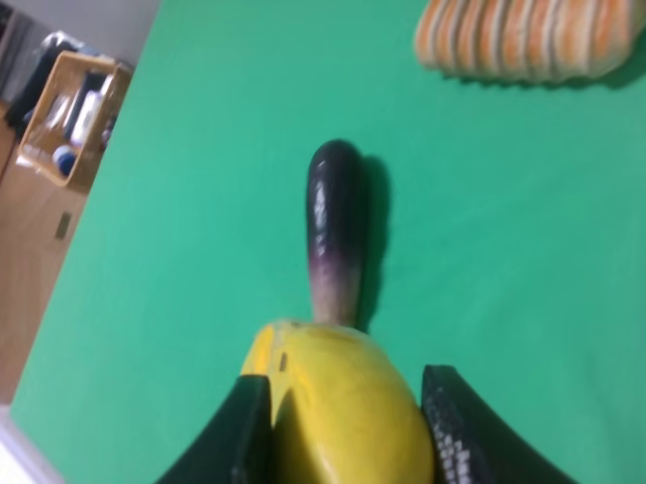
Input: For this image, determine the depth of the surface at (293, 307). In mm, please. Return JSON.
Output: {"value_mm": 454}
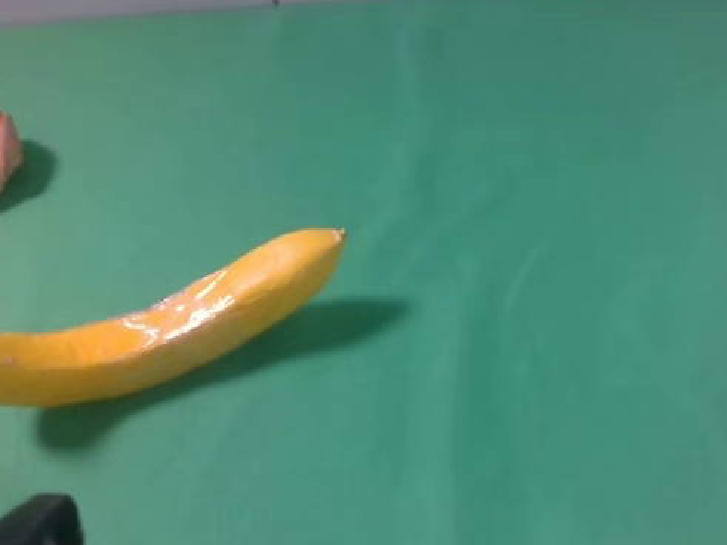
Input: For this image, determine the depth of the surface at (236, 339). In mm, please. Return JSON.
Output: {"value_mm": 432}
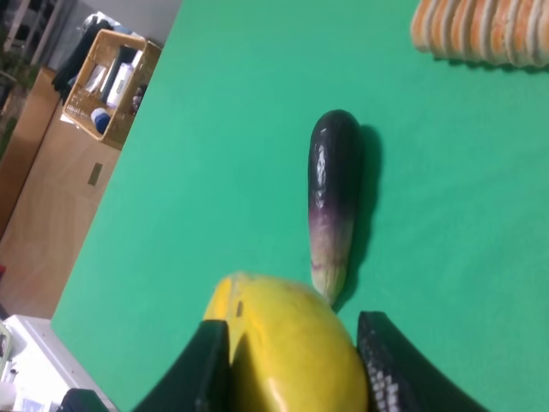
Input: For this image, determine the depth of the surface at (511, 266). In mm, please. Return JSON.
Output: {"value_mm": 323}
